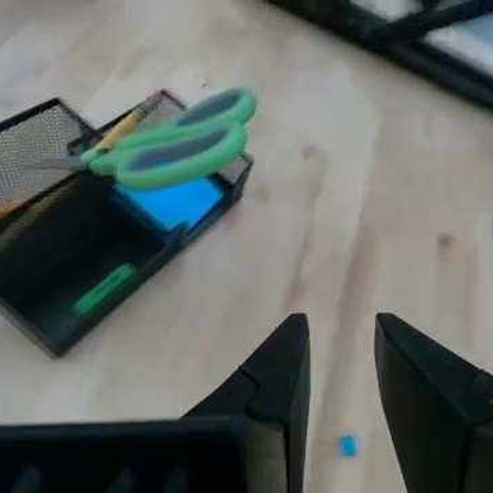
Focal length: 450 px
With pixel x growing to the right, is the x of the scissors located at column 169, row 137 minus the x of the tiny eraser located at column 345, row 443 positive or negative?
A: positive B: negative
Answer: B: negative
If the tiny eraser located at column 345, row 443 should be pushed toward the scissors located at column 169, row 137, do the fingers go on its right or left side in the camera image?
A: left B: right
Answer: B: right
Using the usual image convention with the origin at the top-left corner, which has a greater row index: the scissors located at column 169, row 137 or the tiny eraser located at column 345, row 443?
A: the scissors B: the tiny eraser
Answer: B: the tiny eraser
